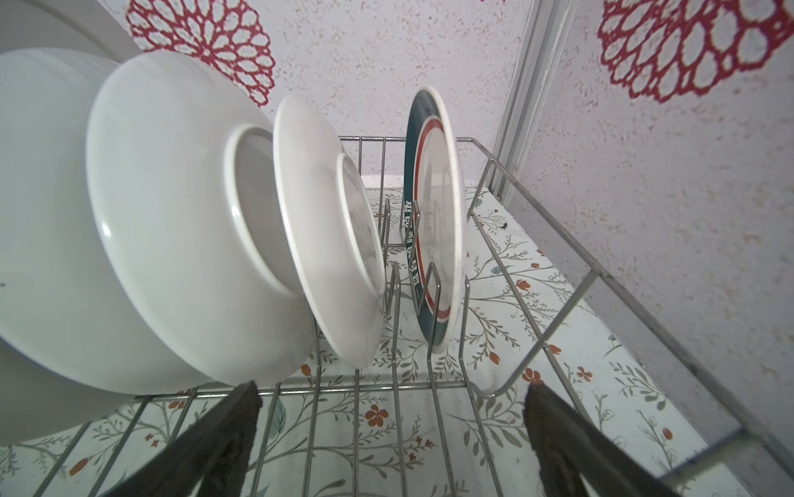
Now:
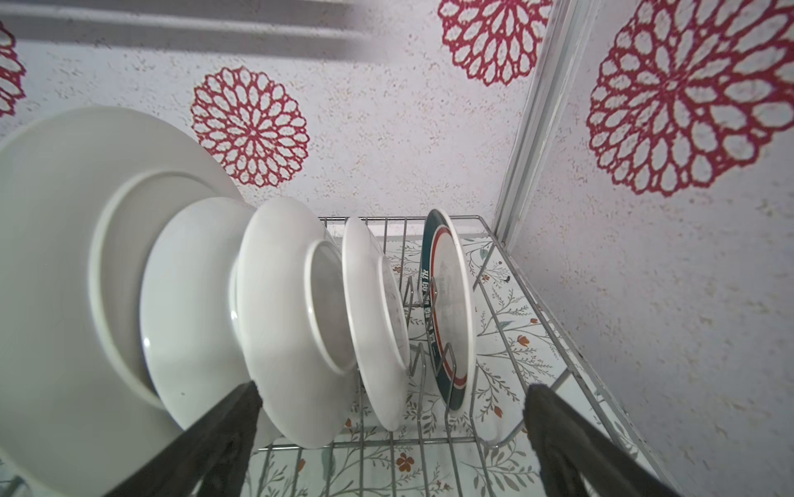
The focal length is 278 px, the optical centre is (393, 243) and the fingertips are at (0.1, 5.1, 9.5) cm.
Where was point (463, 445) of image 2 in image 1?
[450, 392]
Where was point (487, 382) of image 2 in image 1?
[481, 327]
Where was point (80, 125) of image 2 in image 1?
out of view
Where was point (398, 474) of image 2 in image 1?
[366, 429]
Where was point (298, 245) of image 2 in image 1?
[215, 125]
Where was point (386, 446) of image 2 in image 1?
[352, 396]
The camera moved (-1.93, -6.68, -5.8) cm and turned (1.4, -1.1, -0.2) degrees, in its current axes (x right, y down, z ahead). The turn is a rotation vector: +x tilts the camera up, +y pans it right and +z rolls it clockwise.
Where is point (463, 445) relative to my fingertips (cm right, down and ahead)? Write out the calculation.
In image 1: (450, 392)
Lens distortion: small, but non-square pixels can throw off triangulation
Depth by eye ≈ 26.6 cm
Right of the camera ≈ 6.7 cm
Down from the camera ≈ 18.0 cm
Offset = (right, down, depth) - fingertips = (6.7, 18.0, 26.6) - (0.1, 5.1, 9.5) = (6.6, 12.9, 17.1) cm
Is that point where the fingertips would close? no
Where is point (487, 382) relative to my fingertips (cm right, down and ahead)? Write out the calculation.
In image 1: (481, 327)
Lens distortion: small, but non-square pixels can throw off triangulation
Depth by eye ≈ 31.6 cm
Right of the camera ≈ 10.7 cm
Down from the camera ≈ 14.7 cm
Offset = (right, down, depth) - fingertips = (10.7, 14.7, 31.6) - (0.1, 5.1, 9.5) = (10.6, 9.6, 22.1) cm
Is that point where the fingertips would close? no
